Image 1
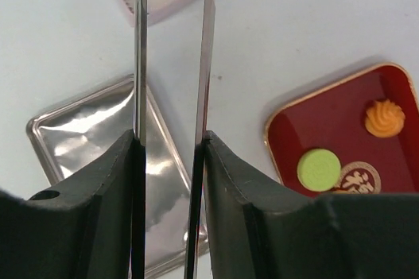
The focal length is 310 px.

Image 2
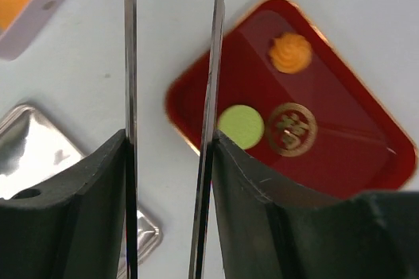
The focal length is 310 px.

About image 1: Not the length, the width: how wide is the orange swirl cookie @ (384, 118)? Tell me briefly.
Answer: Looks like 0.039 m.
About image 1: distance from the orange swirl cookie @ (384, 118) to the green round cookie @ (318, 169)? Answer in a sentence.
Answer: I get 0.087 m.
